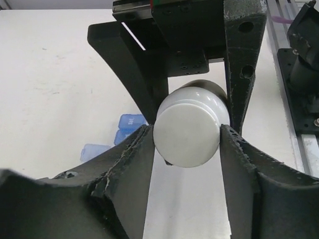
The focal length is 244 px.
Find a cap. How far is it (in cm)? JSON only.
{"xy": [187, 127], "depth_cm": 13.9}
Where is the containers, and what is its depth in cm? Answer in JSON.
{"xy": [128, 127], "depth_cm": 36.9}
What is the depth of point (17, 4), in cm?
67.9
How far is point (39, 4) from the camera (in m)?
0.674
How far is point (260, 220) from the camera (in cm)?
6.5
